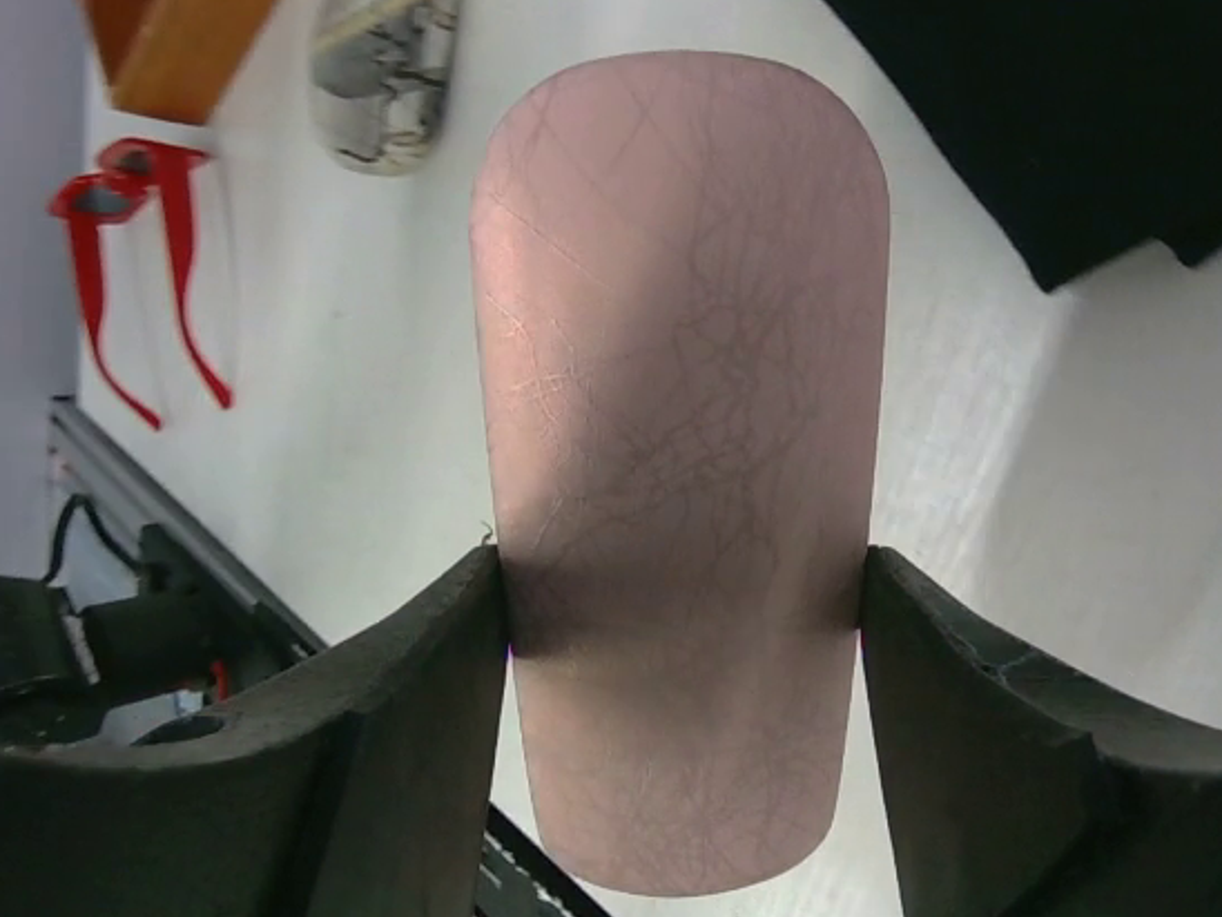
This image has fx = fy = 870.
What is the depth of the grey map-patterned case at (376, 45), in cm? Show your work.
True span ≈ 5.6 cm
Endpoints: (313, 39), (451, 53)
Span in pixels = √((451 - 313)² + (53 - 39)²) = 139 px
Distance from the camera = focal length × true span / span in pixels = 870 × 5.6 / 139 = 35.1 cm
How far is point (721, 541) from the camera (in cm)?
12.9
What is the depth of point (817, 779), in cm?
15.8
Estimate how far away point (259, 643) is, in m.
0.502
